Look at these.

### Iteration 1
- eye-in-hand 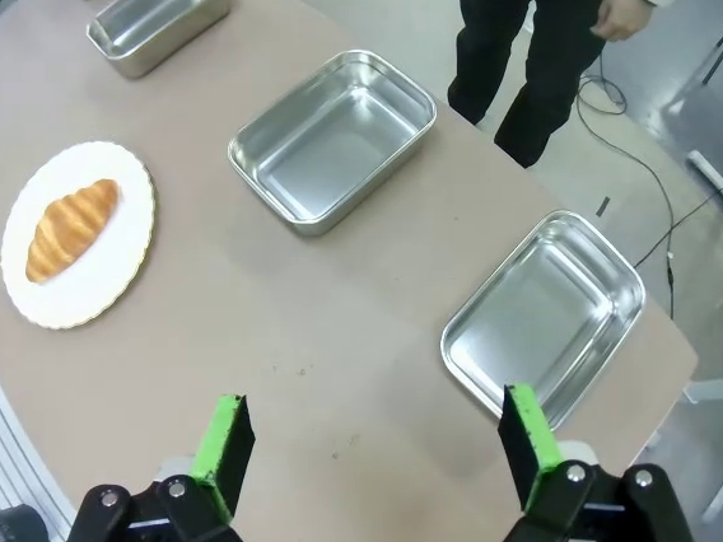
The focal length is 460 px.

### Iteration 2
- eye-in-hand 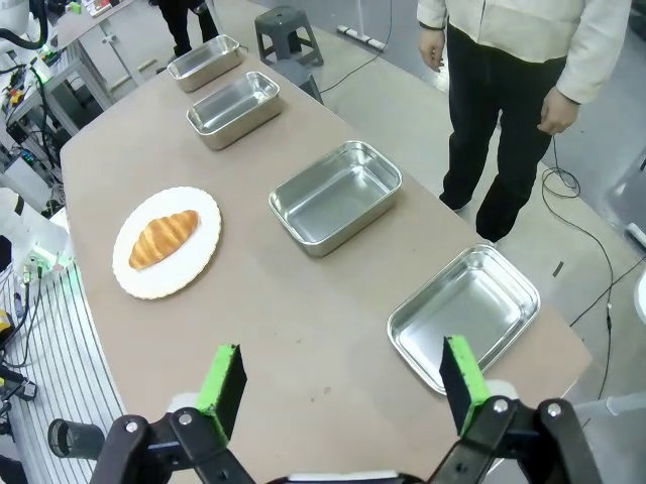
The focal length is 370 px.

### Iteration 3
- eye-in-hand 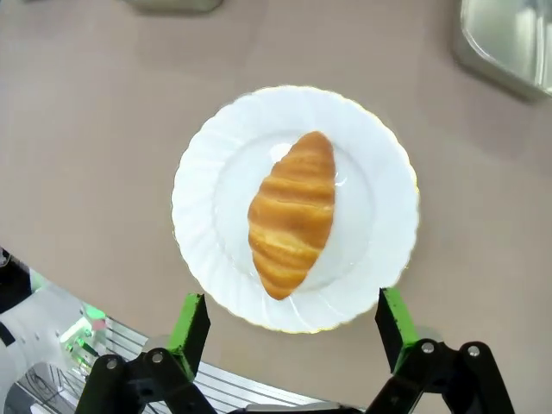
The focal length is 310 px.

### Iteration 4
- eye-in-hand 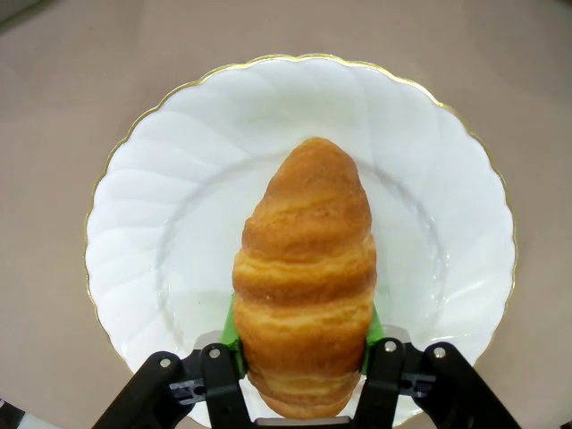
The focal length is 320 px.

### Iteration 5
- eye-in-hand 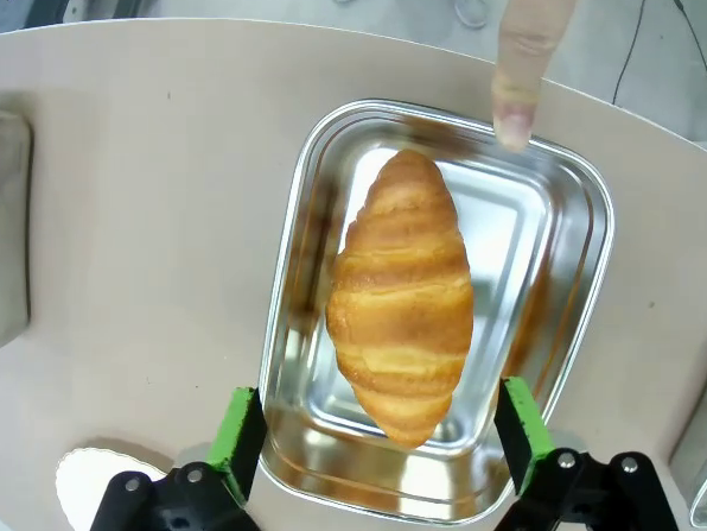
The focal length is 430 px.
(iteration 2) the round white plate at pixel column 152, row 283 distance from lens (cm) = 56.0
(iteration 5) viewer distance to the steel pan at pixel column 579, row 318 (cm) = 15.8
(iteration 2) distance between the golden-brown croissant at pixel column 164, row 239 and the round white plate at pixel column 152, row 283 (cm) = 7.7
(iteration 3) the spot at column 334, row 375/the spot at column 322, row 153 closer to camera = spot at column 322, row 153
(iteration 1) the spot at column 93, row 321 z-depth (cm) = 42.6
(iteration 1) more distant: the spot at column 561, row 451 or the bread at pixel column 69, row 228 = bread at pixel column 69, row 228
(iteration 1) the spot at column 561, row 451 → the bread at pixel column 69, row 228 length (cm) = 48.3
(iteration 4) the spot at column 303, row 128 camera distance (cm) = 12.3
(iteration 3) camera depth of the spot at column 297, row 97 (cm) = 24.8
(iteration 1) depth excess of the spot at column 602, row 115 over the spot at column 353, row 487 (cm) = 111.1
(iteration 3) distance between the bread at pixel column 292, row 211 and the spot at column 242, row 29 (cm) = 17.9
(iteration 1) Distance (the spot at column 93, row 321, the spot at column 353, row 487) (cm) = 31.3
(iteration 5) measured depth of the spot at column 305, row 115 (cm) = 20.8
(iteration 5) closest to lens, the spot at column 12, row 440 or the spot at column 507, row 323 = spot at column 507, row 323
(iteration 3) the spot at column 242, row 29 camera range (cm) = 25.7
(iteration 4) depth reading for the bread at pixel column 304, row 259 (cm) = 10.5
